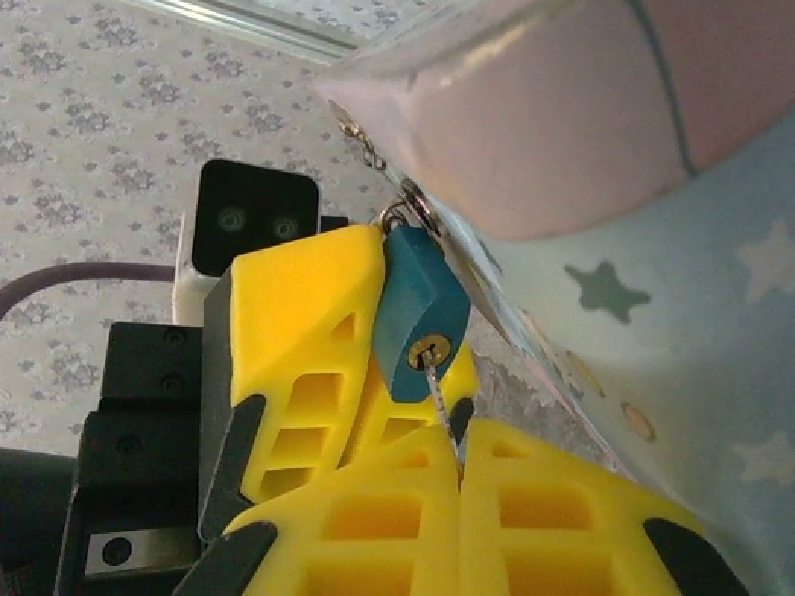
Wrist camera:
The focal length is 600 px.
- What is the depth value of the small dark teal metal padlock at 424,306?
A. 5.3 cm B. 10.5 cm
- B.
